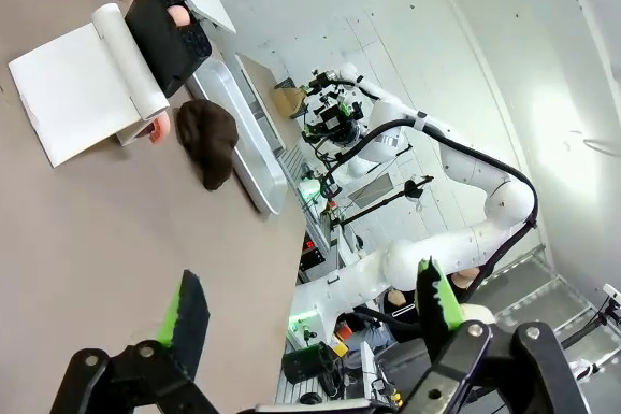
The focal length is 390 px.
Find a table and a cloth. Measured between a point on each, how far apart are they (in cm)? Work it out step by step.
Table: at (42, 242), depth ~ 23.4 cm
Cloth: at (207, 141), depth ~ 54.7 cm
Gap in the image plane ~ 11.4 cm
Depth gap = 54.7 - 23.4 = 31.3 cm
Distance = sqrt(gap in the image plane**2 + depth gap**2) = sqrt(11.4**2 + 31.3**2) = 33.3 cm
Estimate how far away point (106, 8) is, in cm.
29.0
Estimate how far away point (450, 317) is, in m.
0.102
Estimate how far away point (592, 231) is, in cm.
246.8
